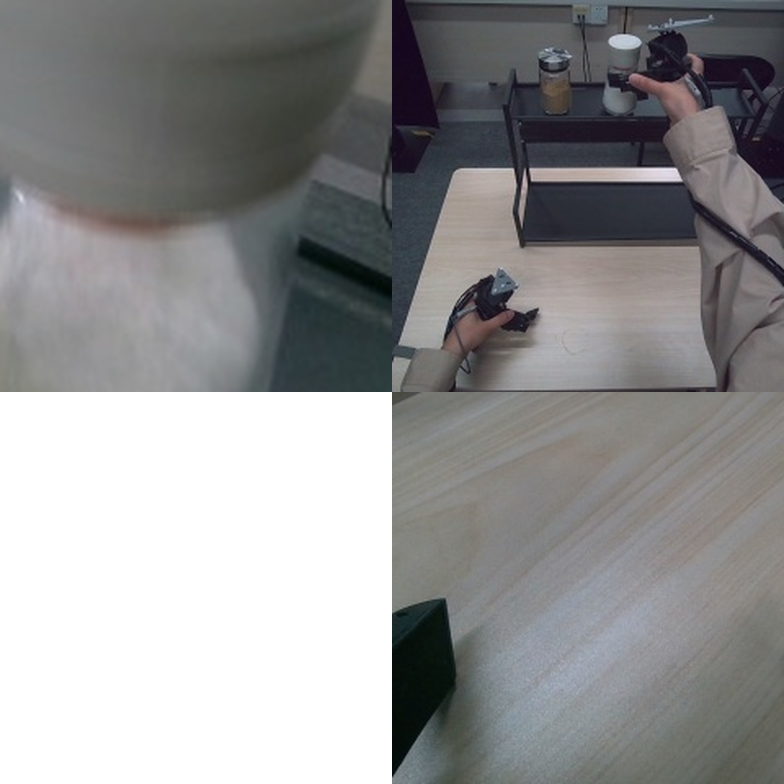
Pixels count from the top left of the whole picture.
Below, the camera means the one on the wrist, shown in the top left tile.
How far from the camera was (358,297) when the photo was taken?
0.788 feet

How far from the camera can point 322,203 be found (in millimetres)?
1844

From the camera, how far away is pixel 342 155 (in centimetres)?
199.6

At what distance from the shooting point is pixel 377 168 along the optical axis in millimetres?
1974
